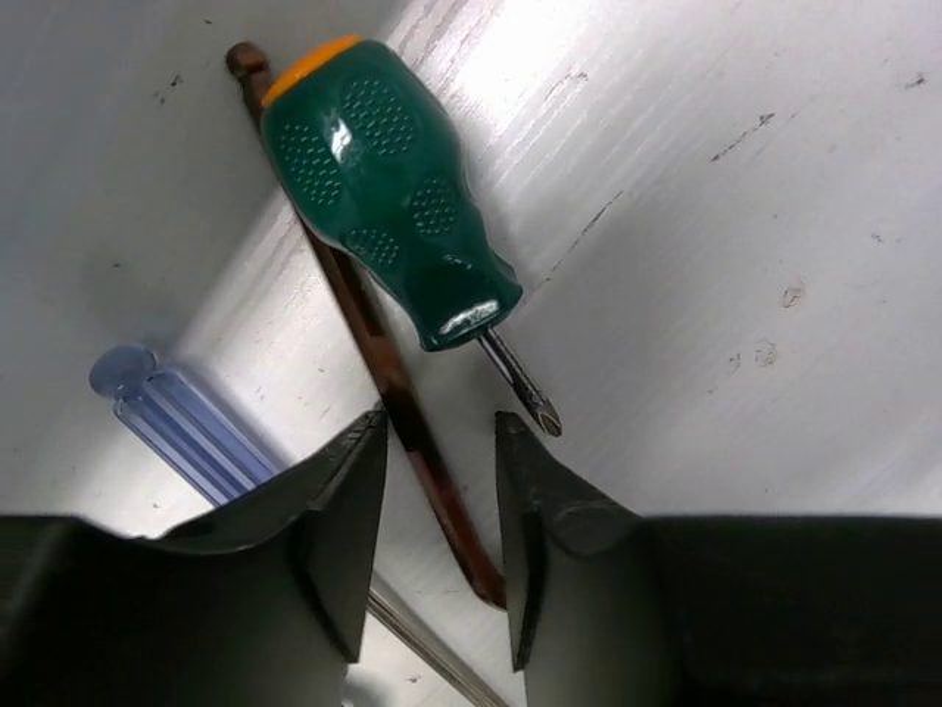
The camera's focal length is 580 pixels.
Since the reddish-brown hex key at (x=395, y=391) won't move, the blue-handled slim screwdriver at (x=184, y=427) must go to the right in the image to meet it.
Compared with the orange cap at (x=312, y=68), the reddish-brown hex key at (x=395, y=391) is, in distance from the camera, farther.
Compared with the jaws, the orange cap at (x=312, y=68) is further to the left in the image.
